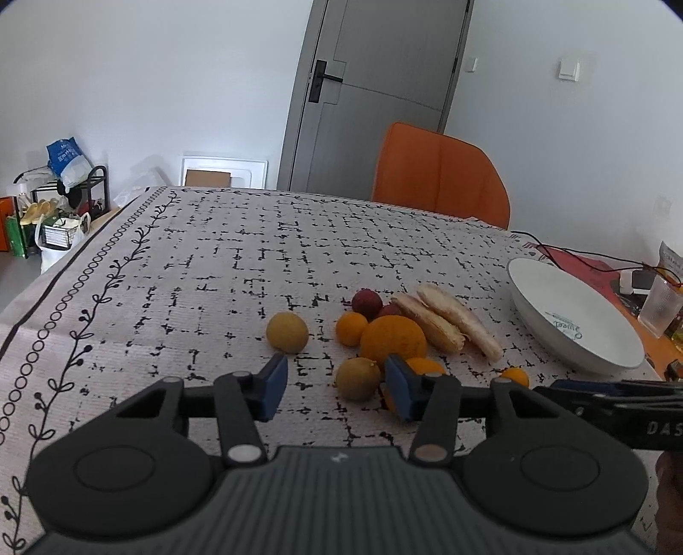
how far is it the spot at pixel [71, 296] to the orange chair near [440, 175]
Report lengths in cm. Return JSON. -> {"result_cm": 88.6}
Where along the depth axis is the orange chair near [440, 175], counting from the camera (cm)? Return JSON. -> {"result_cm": 84.0}
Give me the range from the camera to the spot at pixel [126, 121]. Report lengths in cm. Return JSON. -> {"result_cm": 125.6}
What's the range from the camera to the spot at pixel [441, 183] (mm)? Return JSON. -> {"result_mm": 845}
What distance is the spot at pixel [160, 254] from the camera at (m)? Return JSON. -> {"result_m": 0.272}
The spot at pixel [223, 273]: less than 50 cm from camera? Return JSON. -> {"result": true}
